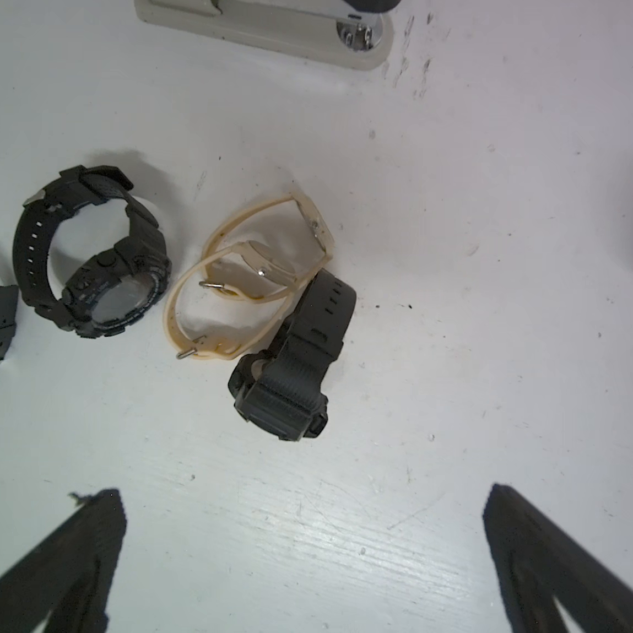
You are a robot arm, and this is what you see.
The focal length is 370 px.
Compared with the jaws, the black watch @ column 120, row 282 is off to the left.
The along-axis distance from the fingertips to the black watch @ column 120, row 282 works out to 0.100 m.
